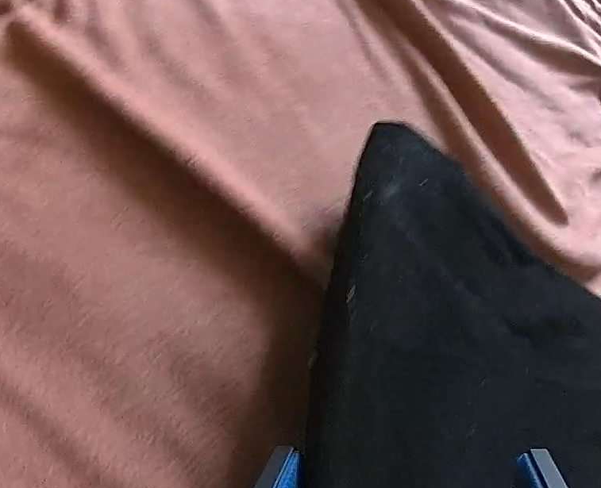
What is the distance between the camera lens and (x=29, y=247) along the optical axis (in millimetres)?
134

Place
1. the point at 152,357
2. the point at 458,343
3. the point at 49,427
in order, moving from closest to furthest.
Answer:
the point at 49,427, the point at 152,357, the point at 458,343

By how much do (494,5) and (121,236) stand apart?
0.344 m

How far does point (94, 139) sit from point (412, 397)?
13.8cm

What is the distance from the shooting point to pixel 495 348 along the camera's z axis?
6.90 inches

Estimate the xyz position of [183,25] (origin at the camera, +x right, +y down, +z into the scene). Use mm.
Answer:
(-55, -97, 199)

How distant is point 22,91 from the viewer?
15.4cm

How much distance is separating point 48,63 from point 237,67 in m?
0.080

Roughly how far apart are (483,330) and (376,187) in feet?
0.224

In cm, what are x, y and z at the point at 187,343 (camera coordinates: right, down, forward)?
(-3.5, 2.9, 14.4)

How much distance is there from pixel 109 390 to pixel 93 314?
0.89 inches

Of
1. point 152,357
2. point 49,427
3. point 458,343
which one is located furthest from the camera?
point 458,343

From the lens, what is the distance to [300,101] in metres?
0.209

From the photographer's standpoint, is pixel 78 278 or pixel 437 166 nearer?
pixel 78 278

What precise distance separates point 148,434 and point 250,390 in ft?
0.115

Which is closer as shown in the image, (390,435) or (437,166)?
(390,435)

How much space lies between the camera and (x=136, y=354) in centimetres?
13.5

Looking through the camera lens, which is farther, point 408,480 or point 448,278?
point 448,278

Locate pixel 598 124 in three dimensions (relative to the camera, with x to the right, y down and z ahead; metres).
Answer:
(0.247, -0.114, 0.359)

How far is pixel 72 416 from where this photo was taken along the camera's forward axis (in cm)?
12.0

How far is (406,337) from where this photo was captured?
15.5 centimetres

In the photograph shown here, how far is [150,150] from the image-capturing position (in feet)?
0.539

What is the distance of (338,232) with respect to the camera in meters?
0.185
